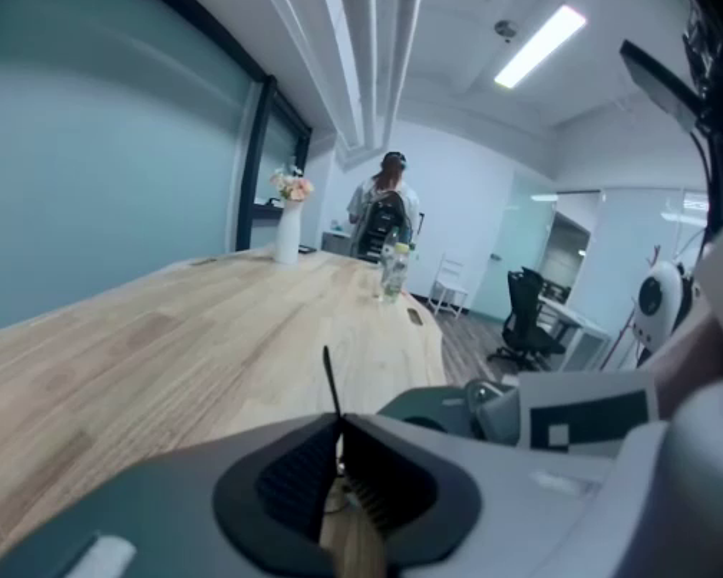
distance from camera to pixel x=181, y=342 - 0.25 meters
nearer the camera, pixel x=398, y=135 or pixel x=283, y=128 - pixel x=283, y=128
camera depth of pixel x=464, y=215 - 3.17 meters
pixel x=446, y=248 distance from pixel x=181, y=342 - 3.52 meters
